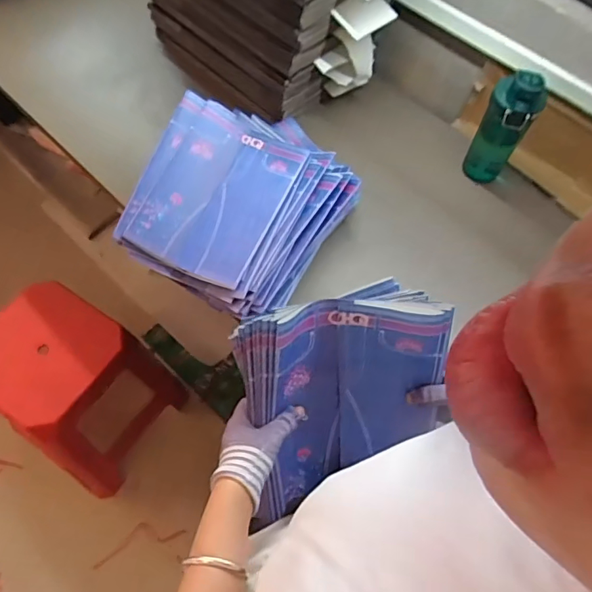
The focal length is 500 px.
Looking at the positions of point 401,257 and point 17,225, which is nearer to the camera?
point 401,257

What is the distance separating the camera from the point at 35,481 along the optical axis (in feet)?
4.688

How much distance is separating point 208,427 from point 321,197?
3.065 ft

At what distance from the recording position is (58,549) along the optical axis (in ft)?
4.440

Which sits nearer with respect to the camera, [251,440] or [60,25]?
[251,440]

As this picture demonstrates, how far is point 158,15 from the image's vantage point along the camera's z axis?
108.1cm

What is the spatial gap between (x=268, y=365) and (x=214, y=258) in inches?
12.55

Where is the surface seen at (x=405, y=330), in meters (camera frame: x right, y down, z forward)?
(0.118, 0.037, 0.540)

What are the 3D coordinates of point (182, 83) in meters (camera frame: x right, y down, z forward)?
(-0.252, -0.473, 1.110)

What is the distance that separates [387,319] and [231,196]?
402mm

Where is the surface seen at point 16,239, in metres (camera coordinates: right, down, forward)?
(-1.098, -0.220, 1.958)

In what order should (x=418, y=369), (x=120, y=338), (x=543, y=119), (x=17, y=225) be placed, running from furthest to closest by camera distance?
(x=17, y=225) > (x=120, y=338) > (x=543, y=119) > (x=418, y=369)

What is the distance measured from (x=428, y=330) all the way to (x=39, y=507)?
134.7 centimetres

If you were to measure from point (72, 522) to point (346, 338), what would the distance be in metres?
1.193

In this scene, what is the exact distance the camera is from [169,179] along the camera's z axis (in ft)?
2.642

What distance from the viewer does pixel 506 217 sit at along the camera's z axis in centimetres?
86.7

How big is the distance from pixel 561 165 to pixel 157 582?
54.72 inches

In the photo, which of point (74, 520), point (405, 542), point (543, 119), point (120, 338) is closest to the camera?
point (405, 542)

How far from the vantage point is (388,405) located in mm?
604

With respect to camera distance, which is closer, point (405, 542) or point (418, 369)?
point (405, 542)

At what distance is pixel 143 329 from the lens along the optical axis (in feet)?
6.662

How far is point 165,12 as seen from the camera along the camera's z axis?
105.9 centimetres

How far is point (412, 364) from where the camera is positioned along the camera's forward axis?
58.4cm
